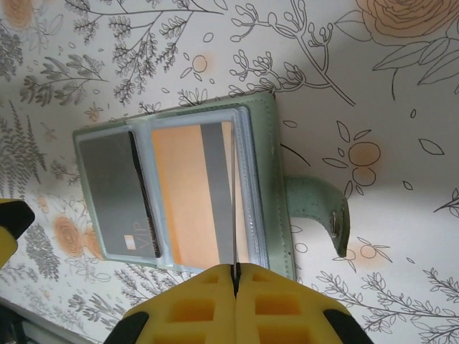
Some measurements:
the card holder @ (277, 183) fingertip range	6 centimetres.
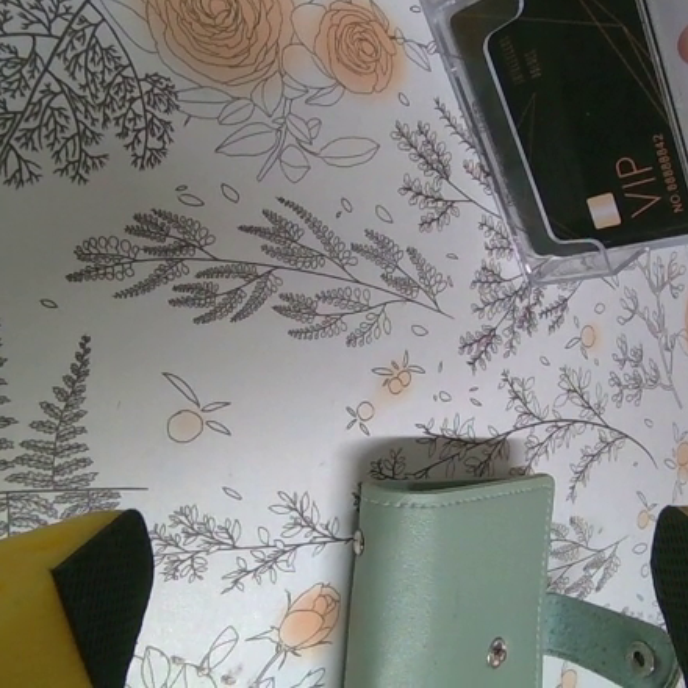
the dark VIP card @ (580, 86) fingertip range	14 centimetres.
